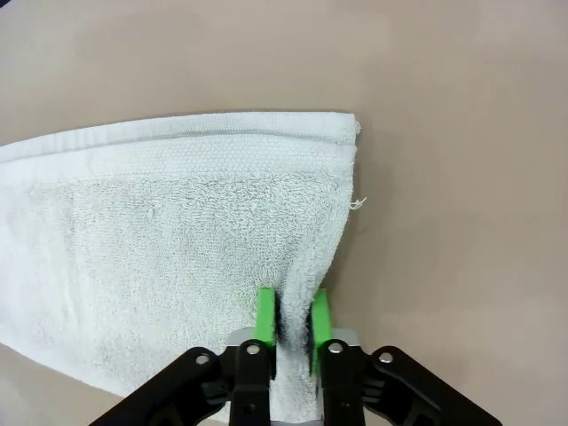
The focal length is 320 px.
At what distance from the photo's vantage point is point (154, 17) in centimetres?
14.5

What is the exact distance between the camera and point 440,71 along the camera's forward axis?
5.05 inches

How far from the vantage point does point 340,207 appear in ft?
0.466

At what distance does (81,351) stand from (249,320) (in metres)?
0.149

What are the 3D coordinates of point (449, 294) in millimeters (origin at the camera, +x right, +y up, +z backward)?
(83, -38, -146)

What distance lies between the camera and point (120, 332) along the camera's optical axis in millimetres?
182

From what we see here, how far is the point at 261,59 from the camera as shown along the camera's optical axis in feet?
0.462

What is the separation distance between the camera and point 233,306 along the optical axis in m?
0.161

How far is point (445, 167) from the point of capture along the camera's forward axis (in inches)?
5.35

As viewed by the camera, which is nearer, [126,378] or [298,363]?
[298,363]

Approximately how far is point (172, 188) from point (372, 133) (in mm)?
102

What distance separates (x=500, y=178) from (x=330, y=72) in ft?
0.319

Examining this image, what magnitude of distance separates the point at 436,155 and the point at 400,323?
8.5cm

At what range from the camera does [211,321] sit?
166 mm

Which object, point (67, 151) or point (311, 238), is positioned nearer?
point (311, 238)

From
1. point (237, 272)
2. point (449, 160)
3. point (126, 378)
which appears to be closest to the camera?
point (449, 160)

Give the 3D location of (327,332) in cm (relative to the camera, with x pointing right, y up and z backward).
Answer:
(1.6, -4.1, -11.2)

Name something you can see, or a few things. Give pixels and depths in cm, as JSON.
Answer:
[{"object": "towel", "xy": [177, 231], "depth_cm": 16.1}]
